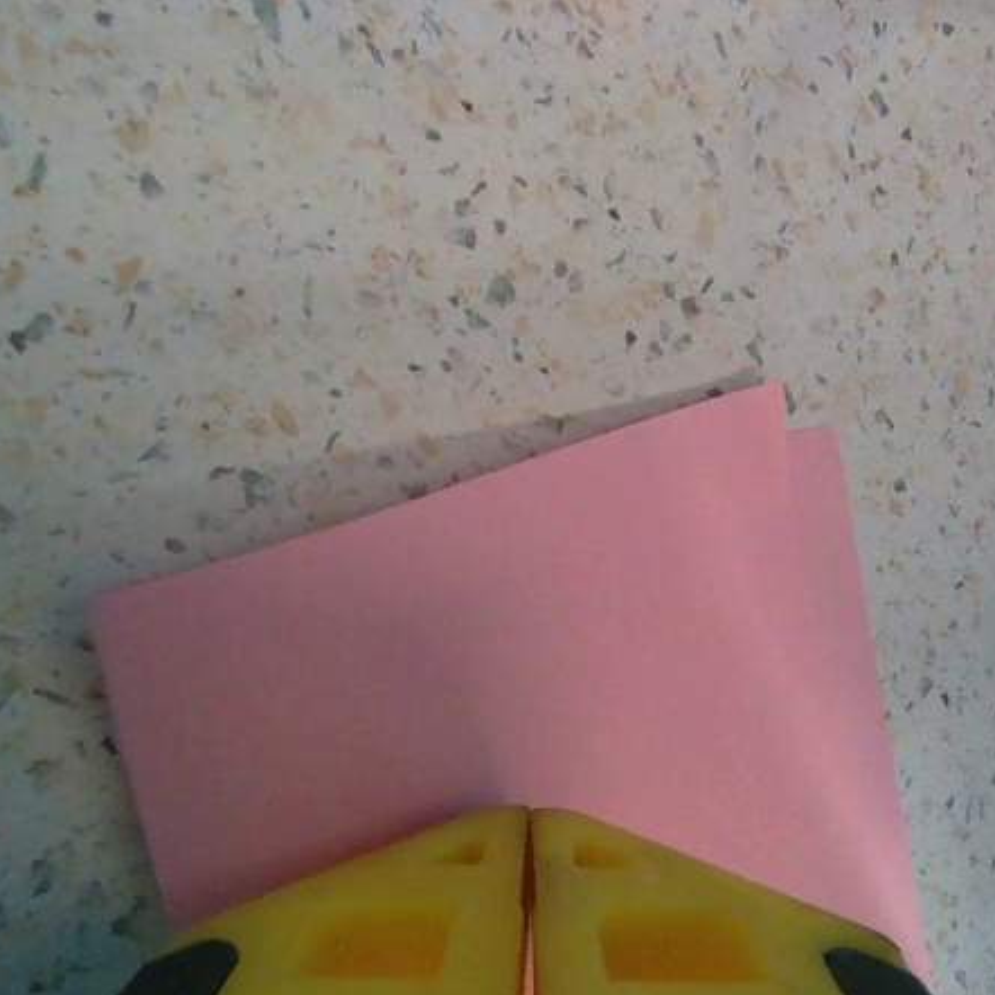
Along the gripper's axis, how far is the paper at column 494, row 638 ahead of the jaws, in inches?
0.5

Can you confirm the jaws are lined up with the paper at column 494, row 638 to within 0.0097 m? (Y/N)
N

